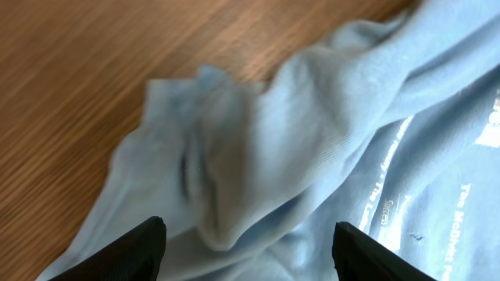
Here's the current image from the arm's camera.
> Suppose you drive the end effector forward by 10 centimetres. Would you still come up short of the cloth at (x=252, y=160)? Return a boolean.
False
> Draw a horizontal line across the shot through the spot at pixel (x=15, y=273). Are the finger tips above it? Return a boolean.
True
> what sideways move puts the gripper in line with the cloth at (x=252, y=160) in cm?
0.2 to the right
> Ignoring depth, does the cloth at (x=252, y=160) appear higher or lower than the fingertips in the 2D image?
Higher
